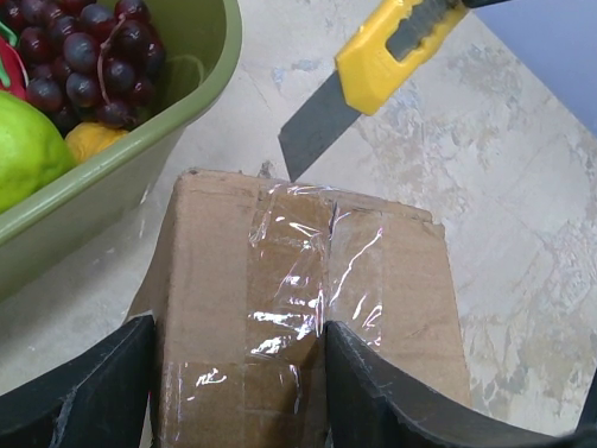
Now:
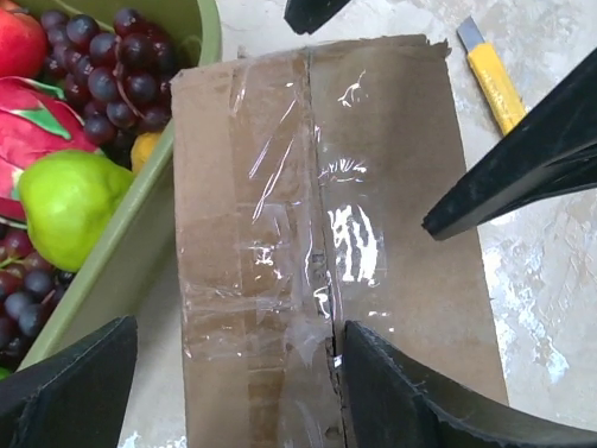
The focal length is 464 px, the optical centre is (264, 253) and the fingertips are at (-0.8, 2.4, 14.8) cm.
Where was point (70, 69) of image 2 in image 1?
[42, 22]
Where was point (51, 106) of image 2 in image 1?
[0, 45]
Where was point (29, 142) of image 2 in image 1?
out of view
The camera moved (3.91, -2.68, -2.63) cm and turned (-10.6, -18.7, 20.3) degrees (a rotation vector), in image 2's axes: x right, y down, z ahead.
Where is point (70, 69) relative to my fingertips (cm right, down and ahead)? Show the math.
In image 1: (42, 22)
Lens distortion: small
With the camera's turn undone = (42, 22) rotated by (10.6, 18.7, -20.3) degrees = (117, 9)
Shift in y = 9 - 69 = -60 px
Pixels from centre = 9 - 253 = -244 px
Depth = (focal length * move down - pixels from centre * move ahead) / shift = (464 * (-2.68) - (-244) * (-2.63)) / (-60) = (-1243.52 - 641.72) / (-60) = -1885.24 / (-60) = 31.4 cm
Right of the camera = (x - centre x) * depth / focal length = (70 - 264) * 31.4 / 464 = -13.1 cm
Down from the camera = (y - centre y) * depth / focal length = (69 - 253) * 31.4 / 464 = -12.5 cm
From the fingertips = (right, down, depth) - fingertips = (-13.1, -12.5, 31.4) - (-0.8, 2.4, 14.8) = (-12.3, -14.9, 16.6) cm
Would closing now pinch that exact spot? no
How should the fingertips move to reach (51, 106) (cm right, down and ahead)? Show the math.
In image 1: (0, 45)
Lens distortion: small
With the camera's turn undone = (0, 45) rotated by (10.6, 18.7, -20.3) degrees = (96, 49)
Shift in y = 49 - 106 = -57 px
Pixels from centre = 49 - 253 = -204 px
Depth = (focal length * move down - pixels from centre * move ahead) / shift = (464 * (-2.68) - (-204) * (-2.63)) / (-57) = (-1243.52 - 536.52) / (-57) = -1780.04 / (-57) = 31.2 cm
Right of the camera = (x - centre x) * depth / focal length = (51 - 264) * 31.2 / 464 = -14.3 cm
Down from the camera = (y - centre y) * depth / focal length = (106 - 253) * 31.2 / 464 = -9.9 cm
From the fingertips = (right, down, depth) - fingertips = (-14.3, -9.9, 31.2) - (-0.8, 2.4, 14.8) = (-13.5, -12.3, 16.4) cm
Would closing now pinch that exact spot? no
